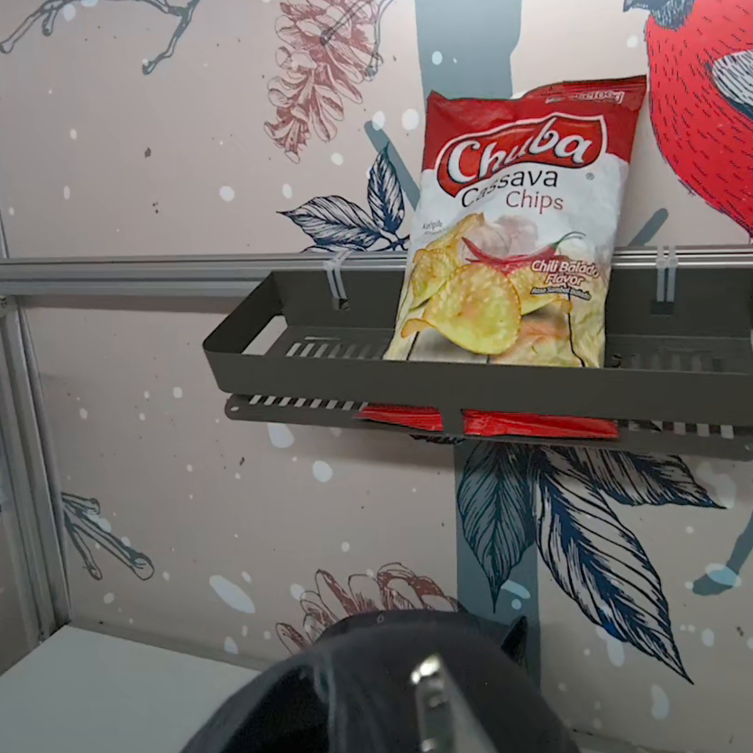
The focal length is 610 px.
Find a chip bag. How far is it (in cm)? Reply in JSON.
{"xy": [523, 176], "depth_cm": 45.0}
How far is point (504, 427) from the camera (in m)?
0.412
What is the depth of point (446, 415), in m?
0.418
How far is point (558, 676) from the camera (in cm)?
61.6
